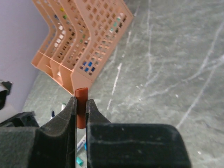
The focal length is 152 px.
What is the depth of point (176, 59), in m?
0.344
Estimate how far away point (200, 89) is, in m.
0.289
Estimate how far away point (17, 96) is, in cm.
74.5
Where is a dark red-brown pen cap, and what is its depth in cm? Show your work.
Location: (81, 103)
Opposite edges: (81, 88), (81, 128)
Size in the image = 128 − 88 = 40 px
Real size ≈ 3.9 cm
Distance = focal length × real size / size in the image = 152 × 3.9 / 40 = 14.8 cm
